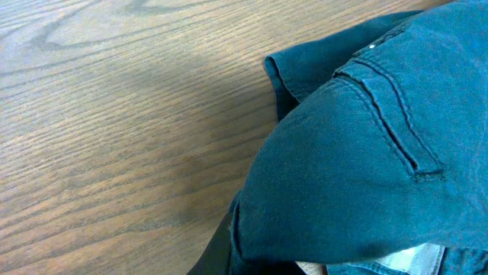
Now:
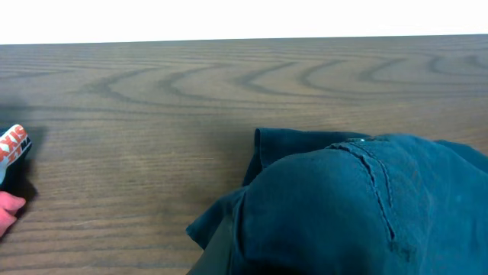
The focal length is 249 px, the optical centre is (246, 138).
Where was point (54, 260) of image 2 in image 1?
out of view
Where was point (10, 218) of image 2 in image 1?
out of view
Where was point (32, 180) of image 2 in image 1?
out of view
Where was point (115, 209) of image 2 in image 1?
[12, 203]
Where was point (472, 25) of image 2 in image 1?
out of view
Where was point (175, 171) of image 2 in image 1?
[75, 138]
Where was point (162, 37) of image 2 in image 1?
out of view
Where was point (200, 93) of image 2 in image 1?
[86, 39]
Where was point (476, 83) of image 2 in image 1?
out of view
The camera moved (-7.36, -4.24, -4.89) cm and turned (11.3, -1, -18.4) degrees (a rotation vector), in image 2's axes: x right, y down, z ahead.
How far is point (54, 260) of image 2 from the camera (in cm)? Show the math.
In image 1: out of view, so can't triangulate
Depth by eye ≈ 22.0 cm
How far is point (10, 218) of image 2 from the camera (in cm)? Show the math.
In image 1: out of view, so can't triangulate
Depth by eye ≈ 22.0 cm
